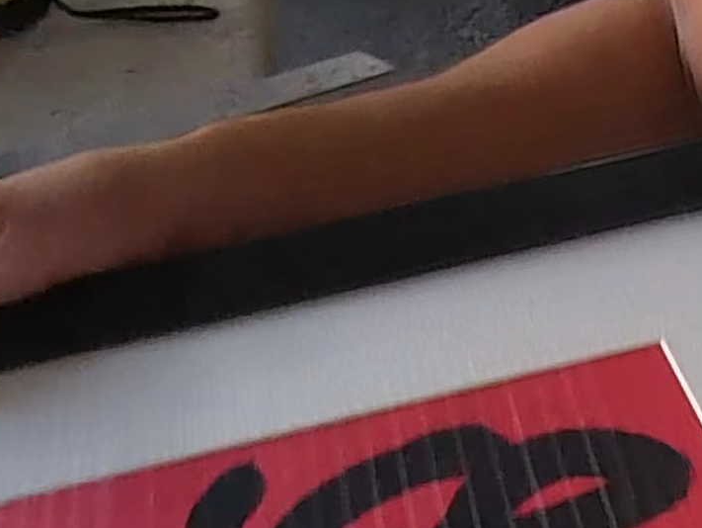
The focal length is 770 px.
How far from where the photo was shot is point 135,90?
74.8 centimetres

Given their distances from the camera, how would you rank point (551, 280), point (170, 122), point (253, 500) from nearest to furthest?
point (253, 500) < point (551, 280) < point (170, 122)

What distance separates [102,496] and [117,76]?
0.653m

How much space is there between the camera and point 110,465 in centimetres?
17.3

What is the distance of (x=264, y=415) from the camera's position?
0.176m

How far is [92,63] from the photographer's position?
764 millimetres

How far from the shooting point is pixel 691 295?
0.589 feet

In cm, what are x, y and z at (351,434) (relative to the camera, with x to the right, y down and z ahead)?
(0.0, 3.8, 17.2)

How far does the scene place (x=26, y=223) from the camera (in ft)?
0.619

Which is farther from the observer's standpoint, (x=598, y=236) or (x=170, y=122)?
(x=170, y=122)

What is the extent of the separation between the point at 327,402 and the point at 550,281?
6.2cm

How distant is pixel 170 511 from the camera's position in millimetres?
166

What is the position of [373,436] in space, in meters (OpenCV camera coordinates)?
(0.005, 0.038, 0.171)

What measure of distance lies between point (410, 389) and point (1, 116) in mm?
669

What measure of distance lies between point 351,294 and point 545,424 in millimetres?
56

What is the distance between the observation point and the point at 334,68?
747 mm

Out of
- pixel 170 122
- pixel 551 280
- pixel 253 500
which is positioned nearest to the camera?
pixel 253 500

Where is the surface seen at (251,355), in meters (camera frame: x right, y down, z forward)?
(-0.023, 0.021, 0.184)

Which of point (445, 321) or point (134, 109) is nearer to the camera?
point (445, 321)

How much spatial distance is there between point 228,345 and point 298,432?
2.8 cm

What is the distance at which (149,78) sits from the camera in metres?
0.753

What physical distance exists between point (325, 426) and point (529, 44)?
18.2cm

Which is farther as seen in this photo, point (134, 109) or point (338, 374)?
point (134, 109)
